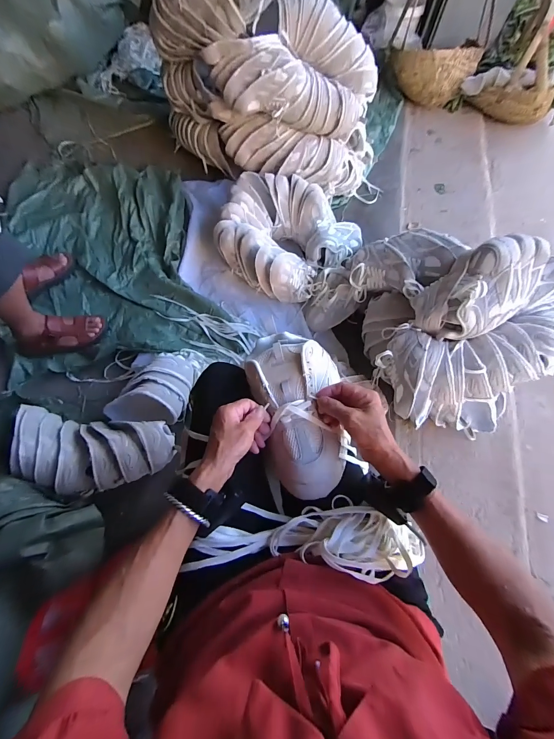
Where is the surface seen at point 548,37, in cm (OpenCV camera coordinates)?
(114.3, -139.7, 130.6)

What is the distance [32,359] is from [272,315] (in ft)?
3.084

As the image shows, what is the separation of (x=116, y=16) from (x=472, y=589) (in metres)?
2.813

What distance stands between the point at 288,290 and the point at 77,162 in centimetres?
147.2

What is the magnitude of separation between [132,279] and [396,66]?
5.807ft

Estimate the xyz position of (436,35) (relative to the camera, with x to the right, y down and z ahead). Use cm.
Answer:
(87.4, -183.0, 170.0)

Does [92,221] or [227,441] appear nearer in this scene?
[227,441]

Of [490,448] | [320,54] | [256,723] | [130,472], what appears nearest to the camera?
[256,723]

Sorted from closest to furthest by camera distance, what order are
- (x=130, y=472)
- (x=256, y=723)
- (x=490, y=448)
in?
(x=256, y=723) → (x=130, y=472) → (x=490, y=448)

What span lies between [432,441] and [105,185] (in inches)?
68.92

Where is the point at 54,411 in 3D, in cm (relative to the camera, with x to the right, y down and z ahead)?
(-76.3, 14.4, 106.2)

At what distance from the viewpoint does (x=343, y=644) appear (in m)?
0.296

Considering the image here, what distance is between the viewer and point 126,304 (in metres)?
1.185

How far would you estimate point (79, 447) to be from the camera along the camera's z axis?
2.846 feet

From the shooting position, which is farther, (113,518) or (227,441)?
(113,518)

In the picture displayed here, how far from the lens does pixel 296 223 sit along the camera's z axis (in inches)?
44.97

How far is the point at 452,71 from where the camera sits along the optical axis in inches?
58.29

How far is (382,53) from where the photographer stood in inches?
66.31

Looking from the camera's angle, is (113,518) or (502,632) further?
(113,518)

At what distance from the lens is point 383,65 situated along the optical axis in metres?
1.679

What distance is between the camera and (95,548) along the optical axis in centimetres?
79.7

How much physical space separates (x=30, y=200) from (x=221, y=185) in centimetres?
104.1

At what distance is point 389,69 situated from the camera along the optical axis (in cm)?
166.5
